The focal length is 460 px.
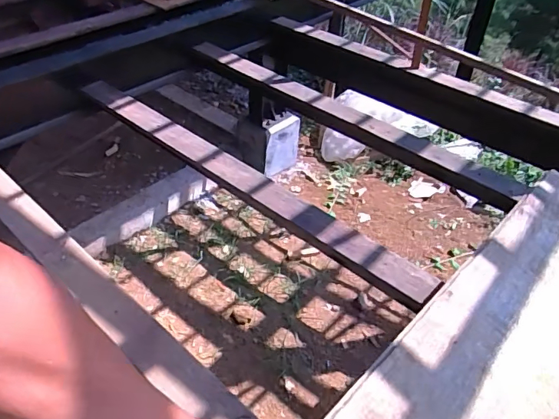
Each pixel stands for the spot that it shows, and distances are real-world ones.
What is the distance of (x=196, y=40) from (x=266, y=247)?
3.542 ft

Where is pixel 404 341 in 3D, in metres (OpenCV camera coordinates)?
(0.176, 0.185, 0.650)

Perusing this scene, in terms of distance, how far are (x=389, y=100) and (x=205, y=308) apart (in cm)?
126.2

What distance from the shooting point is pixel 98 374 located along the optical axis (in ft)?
1.079

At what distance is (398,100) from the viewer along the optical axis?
81.01 inches

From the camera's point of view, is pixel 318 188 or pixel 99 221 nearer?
pixel 99 221

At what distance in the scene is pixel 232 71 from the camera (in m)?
1.864

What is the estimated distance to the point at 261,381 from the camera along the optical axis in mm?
1792

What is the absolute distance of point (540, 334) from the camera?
2.465 feet

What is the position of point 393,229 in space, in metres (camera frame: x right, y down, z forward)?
(0.633, 0.113, 2.565)

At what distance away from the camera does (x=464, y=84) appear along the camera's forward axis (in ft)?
6.128

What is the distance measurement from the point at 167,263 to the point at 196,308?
32.6 centimetres

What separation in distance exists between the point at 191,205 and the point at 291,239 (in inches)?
23.36

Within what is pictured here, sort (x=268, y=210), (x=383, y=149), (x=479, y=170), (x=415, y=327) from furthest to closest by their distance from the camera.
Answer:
(x=383, y=149) → (x=479, y=170) → (x=268, y=210) → (x=415, y=327)

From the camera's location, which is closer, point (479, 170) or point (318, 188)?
point (479, 170)

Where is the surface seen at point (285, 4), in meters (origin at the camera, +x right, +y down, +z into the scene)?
(0.028, -0.997, 2.242)

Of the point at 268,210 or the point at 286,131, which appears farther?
the point at 286,131

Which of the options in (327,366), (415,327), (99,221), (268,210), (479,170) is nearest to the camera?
(415,327)

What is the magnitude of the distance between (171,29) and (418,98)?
1127mm

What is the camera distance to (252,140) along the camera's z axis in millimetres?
2872

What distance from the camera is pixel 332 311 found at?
2098 millimetres

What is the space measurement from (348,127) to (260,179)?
478 mm

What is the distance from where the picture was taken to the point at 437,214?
8.809ft
